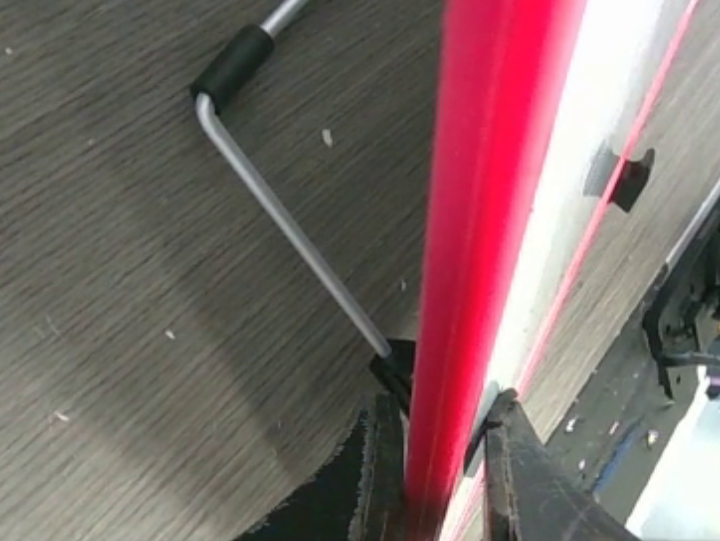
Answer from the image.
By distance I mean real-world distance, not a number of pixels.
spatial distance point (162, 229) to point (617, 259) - 0.271 m
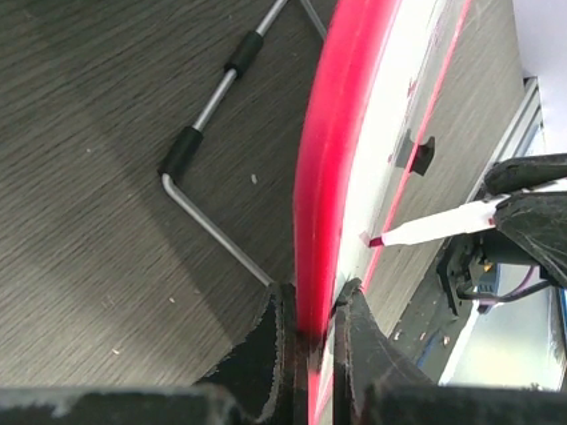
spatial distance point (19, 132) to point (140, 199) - 0.056 m
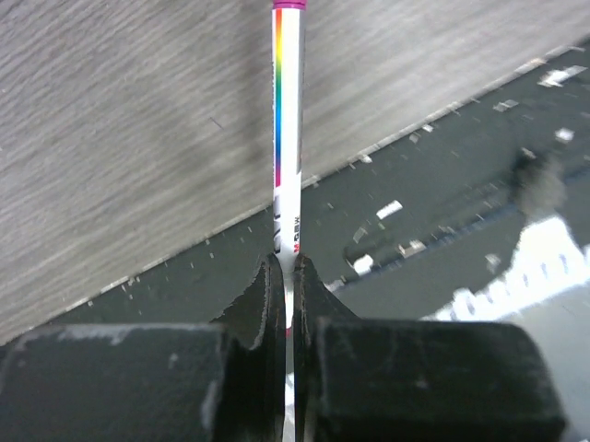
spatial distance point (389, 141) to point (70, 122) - 0.144 m
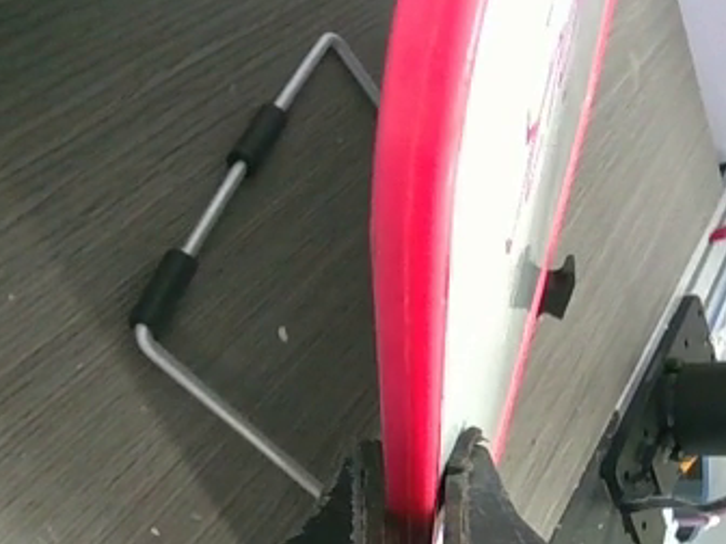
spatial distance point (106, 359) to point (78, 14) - 0.097 m
